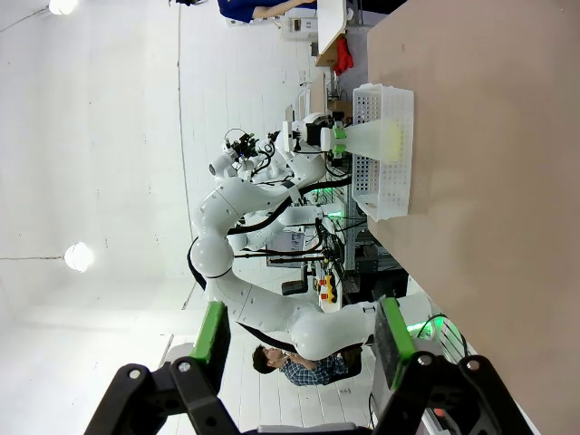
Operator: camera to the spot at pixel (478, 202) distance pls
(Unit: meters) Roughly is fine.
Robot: It's roughly 0.43 meters from the lens.
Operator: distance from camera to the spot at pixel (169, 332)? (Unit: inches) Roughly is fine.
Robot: I'd estimate 133 inches.
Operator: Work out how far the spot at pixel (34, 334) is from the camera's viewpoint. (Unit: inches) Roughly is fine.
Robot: About 119 inches from the camera.
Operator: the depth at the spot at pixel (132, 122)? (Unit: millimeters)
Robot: Maybe 3596 millimeters.
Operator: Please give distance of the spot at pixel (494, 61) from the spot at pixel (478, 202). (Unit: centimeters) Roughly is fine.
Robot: Just about 20 centimeters.
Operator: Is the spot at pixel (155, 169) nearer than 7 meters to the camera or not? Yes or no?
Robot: Yes
